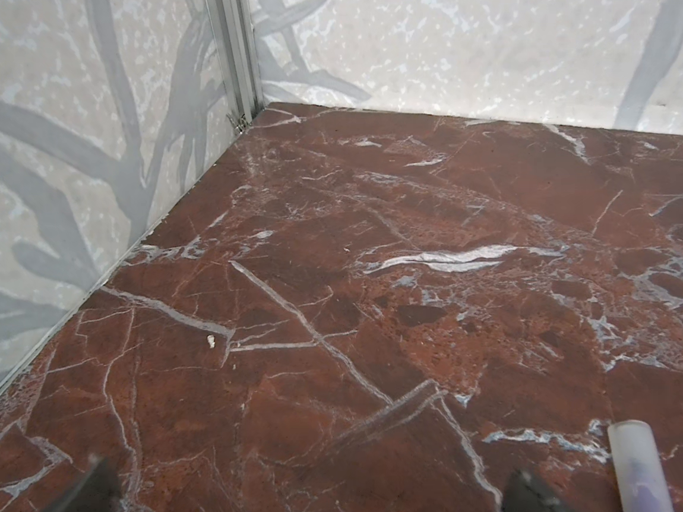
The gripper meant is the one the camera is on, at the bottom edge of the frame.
The gripper must shift which way to line up with the frosted tubular cap, left or right? -> I'd say right.
Would a 1.6 cm advance of the TCP along its approach vector fall short of the frosted tubular cap? Answer yes or no. -> yes
